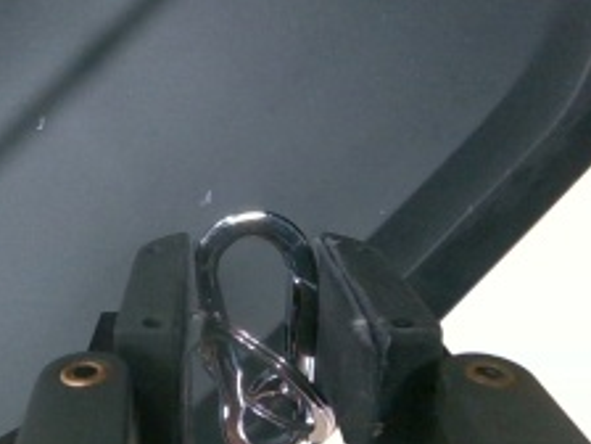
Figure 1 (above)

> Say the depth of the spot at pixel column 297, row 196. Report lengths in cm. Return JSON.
{"value_cm": 16.3}
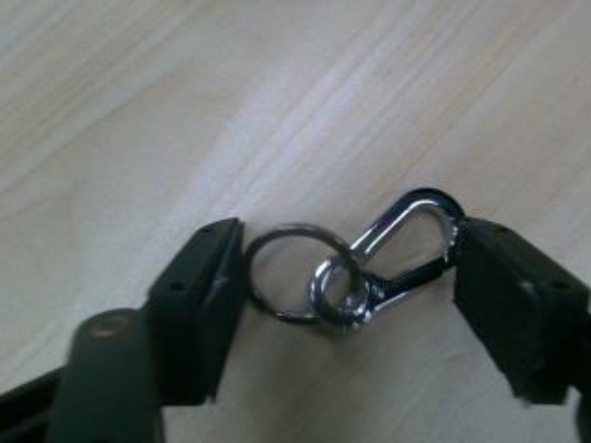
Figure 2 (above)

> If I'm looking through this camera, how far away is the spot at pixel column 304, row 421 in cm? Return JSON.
{"value_cm": 10.7}
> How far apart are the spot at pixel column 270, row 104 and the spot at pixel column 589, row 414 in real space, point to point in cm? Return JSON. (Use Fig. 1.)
{"value_cm": 13.8}
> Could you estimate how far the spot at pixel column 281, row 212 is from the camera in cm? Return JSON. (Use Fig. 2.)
{"value_cm": 11.2}
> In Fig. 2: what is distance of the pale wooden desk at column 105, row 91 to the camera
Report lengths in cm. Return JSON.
{"value_cm": 11.4}
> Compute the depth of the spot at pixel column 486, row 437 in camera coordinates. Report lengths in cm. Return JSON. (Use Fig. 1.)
{"value_cm": 6.4}
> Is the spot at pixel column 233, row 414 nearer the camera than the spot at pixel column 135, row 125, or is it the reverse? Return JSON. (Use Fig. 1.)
{"value": "spot at pixel column 233, row 414"}
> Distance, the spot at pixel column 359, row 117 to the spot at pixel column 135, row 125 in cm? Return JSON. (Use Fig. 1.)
{"value_cm": 6.3}
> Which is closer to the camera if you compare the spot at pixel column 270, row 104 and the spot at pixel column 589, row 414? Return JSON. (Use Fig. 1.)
{"value": "spot at pixel column 270, row 104"}
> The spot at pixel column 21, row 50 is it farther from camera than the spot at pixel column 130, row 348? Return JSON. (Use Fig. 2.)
{"value": true}
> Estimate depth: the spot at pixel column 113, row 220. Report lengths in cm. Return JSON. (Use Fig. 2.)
{"value_cm": 11.1}
